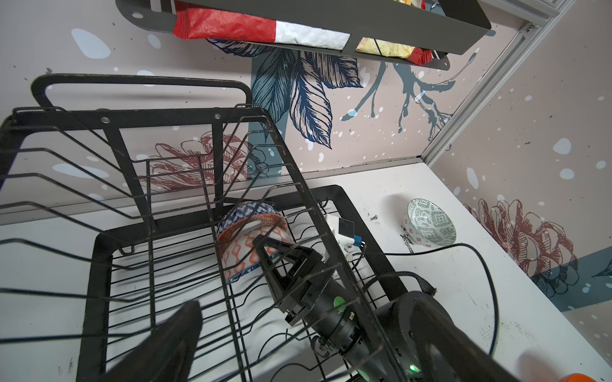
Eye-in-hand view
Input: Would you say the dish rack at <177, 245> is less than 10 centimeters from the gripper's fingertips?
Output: No
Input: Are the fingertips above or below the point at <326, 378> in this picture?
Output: Above
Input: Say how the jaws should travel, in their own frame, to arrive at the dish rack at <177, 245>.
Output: Left 20.7 centimeters / down 15.4 centimeters / forward 21.7 centimeters
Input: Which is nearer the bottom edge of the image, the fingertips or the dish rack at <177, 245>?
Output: The fingertips
